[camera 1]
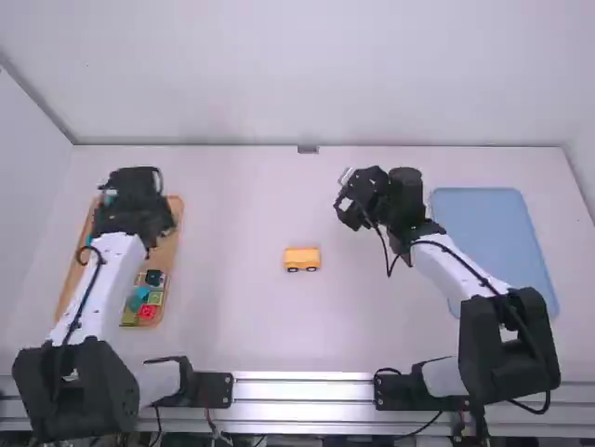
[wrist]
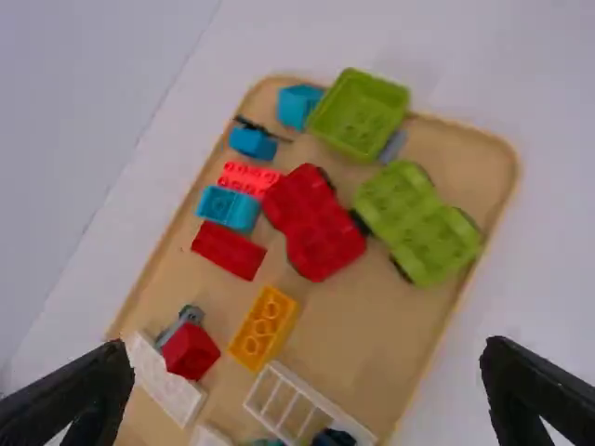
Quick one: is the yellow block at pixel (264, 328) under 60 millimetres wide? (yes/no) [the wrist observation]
yes
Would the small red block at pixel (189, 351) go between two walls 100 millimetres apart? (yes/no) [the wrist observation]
yes
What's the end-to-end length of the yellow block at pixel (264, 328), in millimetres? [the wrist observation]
66 millimetres
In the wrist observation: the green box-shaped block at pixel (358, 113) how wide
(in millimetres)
66 millimetres
